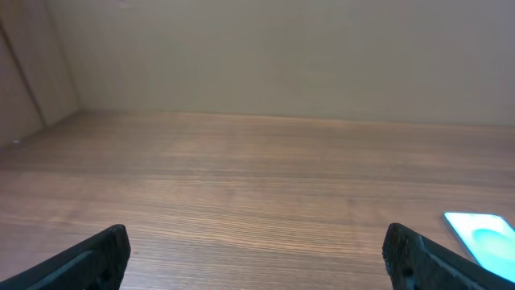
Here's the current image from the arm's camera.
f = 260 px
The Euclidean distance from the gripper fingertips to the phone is 0.359 m.
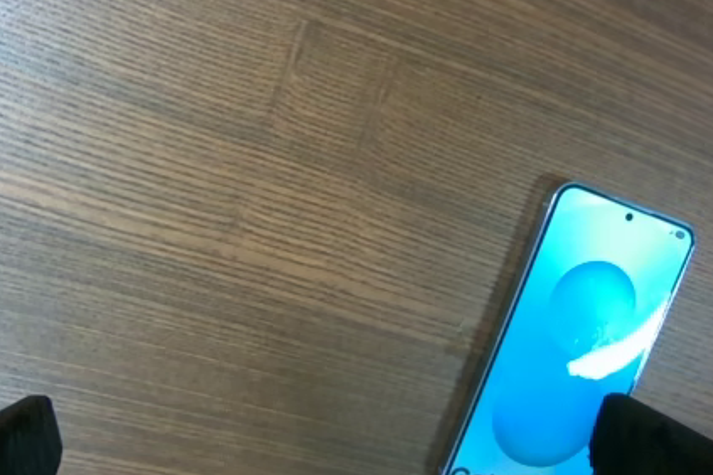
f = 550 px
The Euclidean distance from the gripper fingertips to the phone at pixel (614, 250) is 0.185 m.
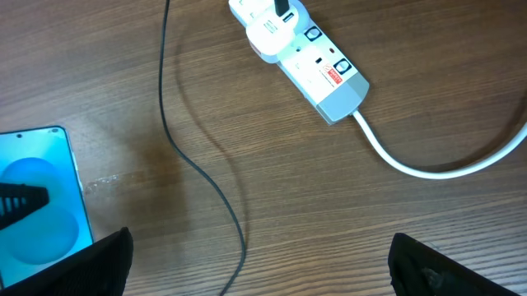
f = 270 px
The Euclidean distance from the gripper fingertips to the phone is 0.244 m.
